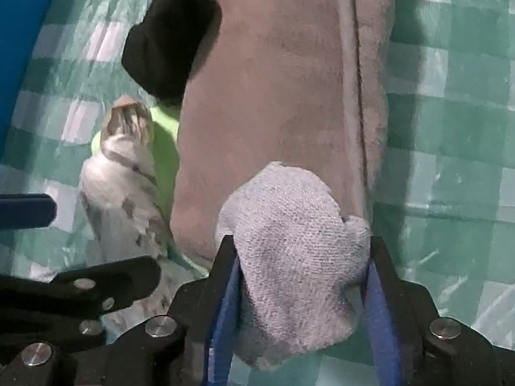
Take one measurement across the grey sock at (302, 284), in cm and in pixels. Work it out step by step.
Physical size ≈ 6.0 cm
Edge pixels: (281, 163), (314, 352)
Size in the image = sqrt((314 - 281)^2 + (352 - 163)^2) = 192 px
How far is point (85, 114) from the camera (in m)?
0.26
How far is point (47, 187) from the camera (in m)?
0.25
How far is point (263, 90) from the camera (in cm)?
17.1
